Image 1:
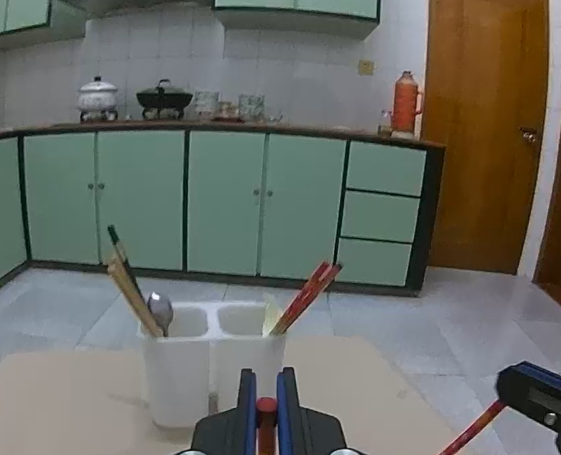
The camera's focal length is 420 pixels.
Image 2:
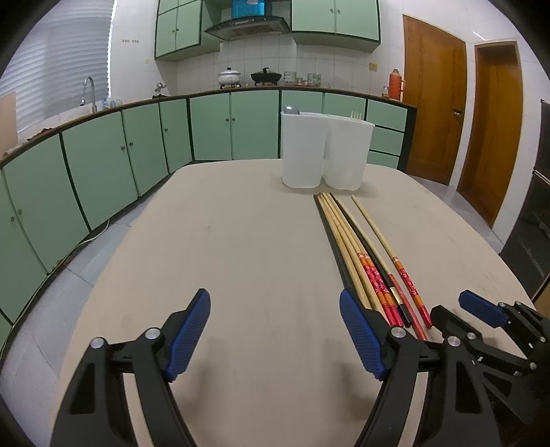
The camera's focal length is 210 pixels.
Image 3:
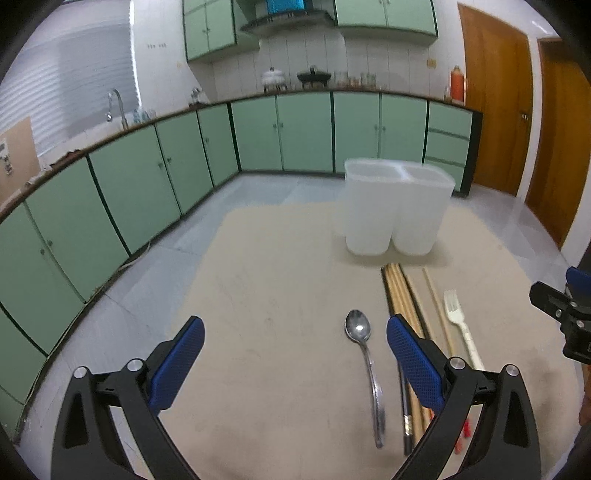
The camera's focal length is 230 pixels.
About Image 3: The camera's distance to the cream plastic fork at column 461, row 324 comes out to 0.21 metres.
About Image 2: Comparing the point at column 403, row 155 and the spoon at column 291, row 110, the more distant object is the point at column 403, row 155.
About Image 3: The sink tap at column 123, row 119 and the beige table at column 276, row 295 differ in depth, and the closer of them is the beige table.
